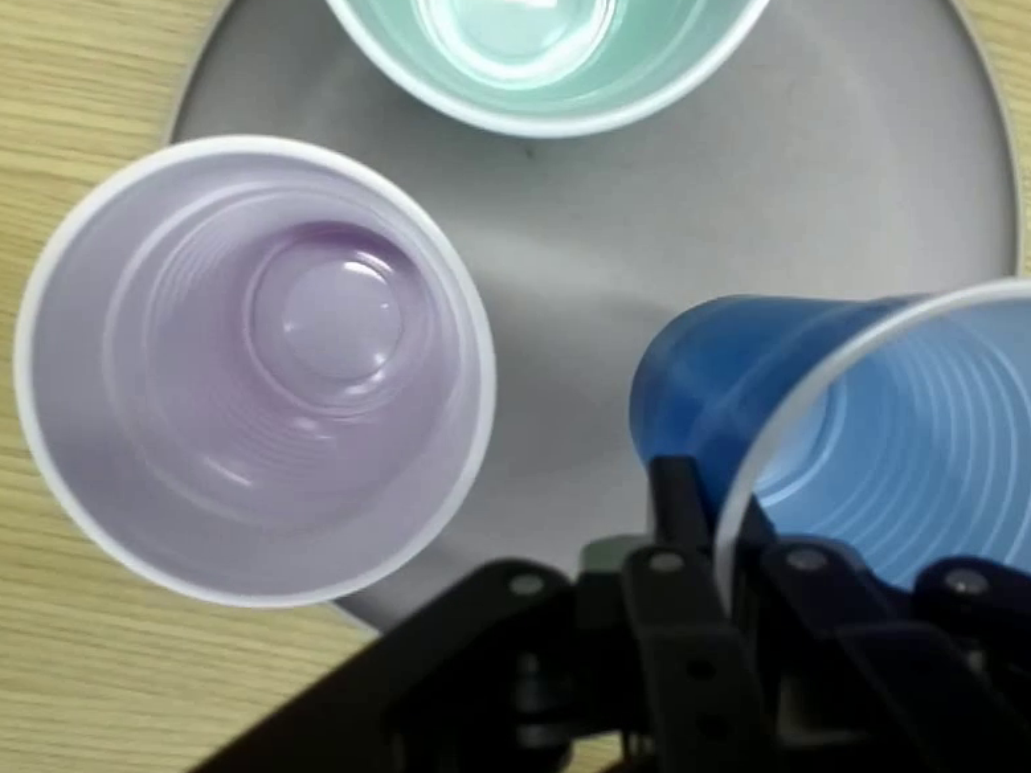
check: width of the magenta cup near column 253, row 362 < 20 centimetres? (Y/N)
Y
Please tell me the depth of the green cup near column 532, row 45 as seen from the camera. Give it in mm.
292 millimetres
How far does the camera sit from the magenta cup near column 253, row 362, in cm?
30.1 centimetres
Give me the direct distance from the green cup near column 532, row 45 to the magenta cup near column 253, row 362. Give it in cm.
12.8 centimetres
